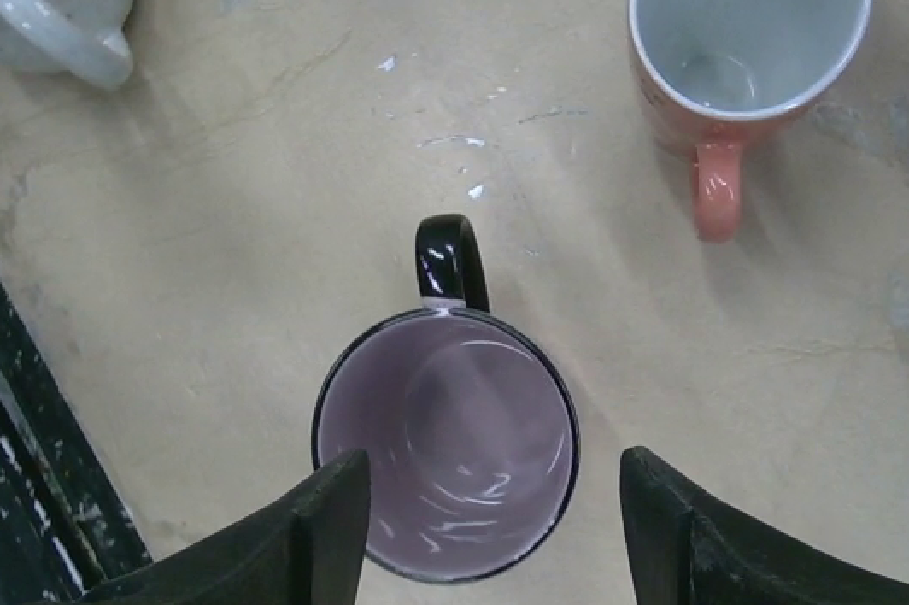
Is the cup @ column 458, row 409 right of the gripper or left of it?
Answer:
Left.
Is the white mug @ column 48, row 21 inside 0.1m of the manipulator's finger tips?
Answer:
No.
Tell me how much farther the gripper must advance to line up with the handle @ column 446, row 252.
Answer:
0.093m.
Would a 0.05m advance of the TCP along its approach vector fall short of the cup @ column 458, row 409?
Answer:
Yes.
Right or left: which way to slide the gripper toward the handle @ column 446, row 252?
Answer:
Left.
